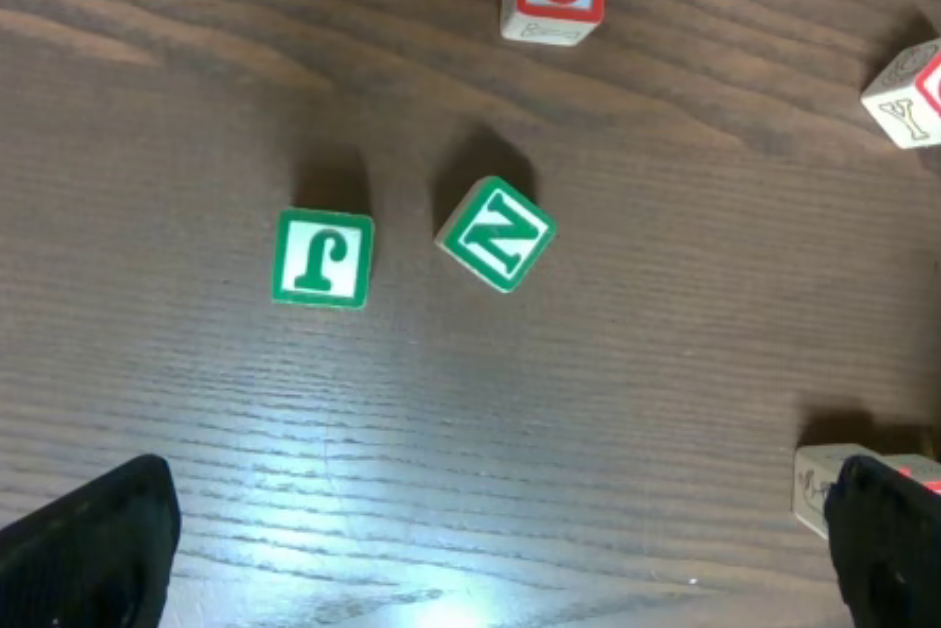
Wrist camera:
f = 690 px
- For a robot that picked up the block near (937, 90), which way would it carry it to reach the green-printed cube near (499, 232), left or right in the frame?
- left
- Does the green-printed cube near (499, 232) measure more than 7 cm in width? Answer yes or no.
- no
- Image-space vertical direction needed to move the green-printed cube near (499, 232) onto the block near (937, 90): up or down?
- up
